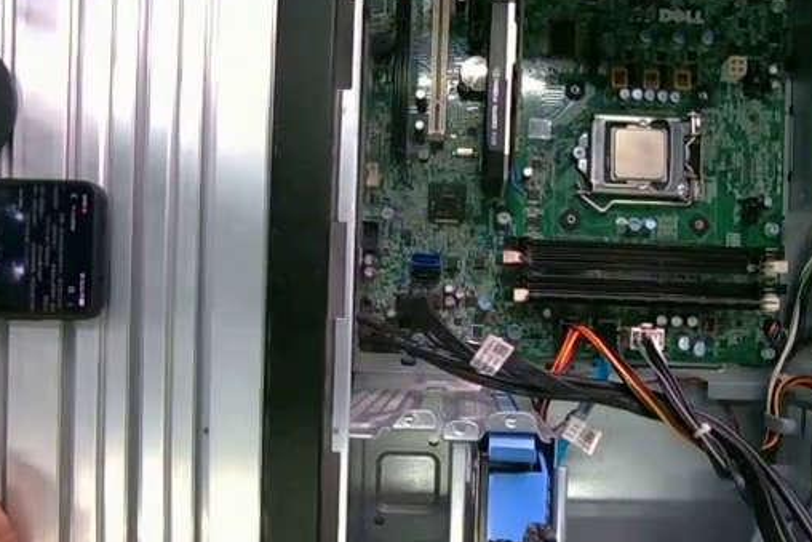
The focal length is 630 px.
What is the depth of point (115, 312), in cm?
37.5
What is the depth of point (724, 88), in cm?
36.9
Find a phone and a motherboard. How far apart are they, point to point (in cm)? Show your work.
Phone: at (35, 232), depth ~ 36.0 cm
Motherboard: at (576, 104), depth ~ 36.7 cm
Difference in the image plane ~ 32.0 cm
Depth difference = 36.7 - 36.0 = 0.7 cm
Distance = sqrt(difference in the image plane**2 + depth difference**2) = sqrt(32.0**2 + 0.7**2) = 32.0 cm
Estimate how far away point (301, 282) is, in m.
0.203
